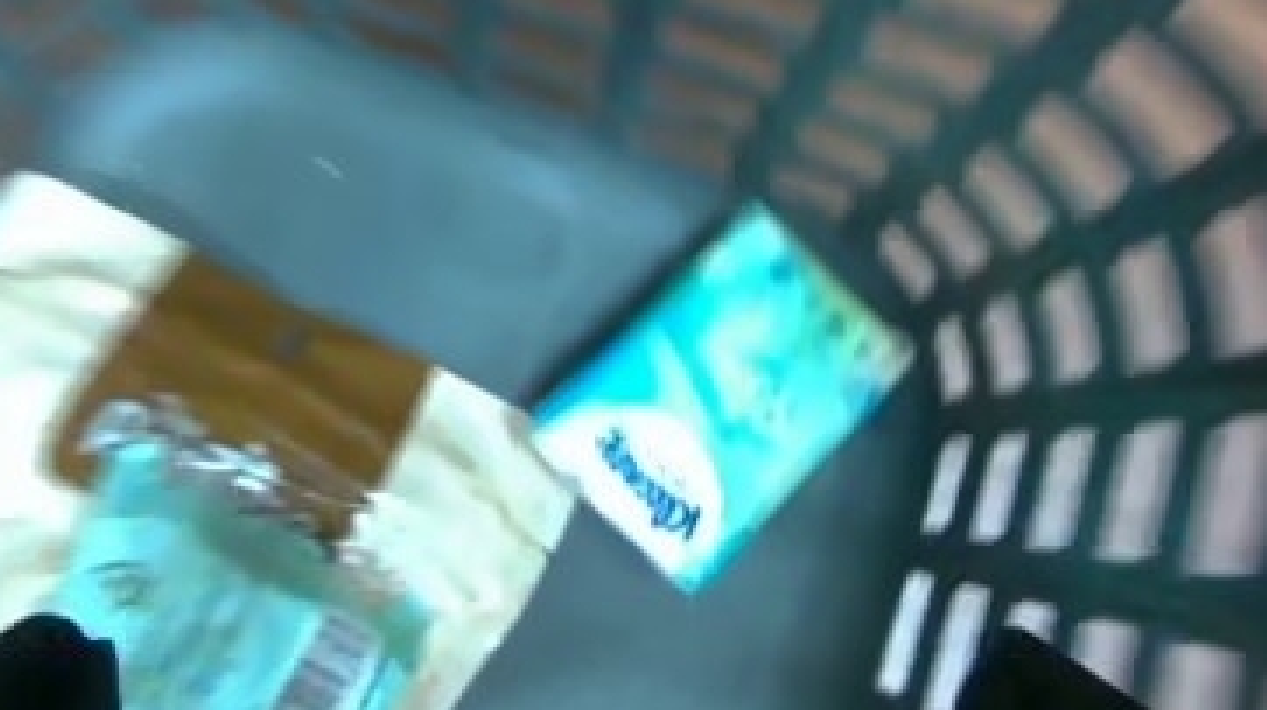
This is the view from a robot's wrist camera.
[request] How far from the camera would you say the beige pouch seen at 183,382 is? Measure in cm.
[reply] Approximately 25.6 centimeters.
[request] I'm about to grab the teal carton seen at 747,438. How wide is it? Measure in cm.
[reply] Approximately 5.1 centimeters.
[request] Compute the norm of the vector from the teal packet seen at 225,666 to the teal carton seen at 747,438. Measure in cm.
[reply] Approximately 11.9 centimeters.
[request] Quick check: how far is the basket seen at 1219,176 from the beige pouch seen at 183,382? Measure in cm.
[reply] Approximately 20.4 centimeters.
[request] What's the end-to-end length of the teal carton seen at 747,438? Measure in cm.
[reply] Approximately 7.5 centimeters.
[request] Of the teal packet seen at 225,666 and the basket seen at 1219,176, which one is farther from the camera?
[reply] The teal packet.
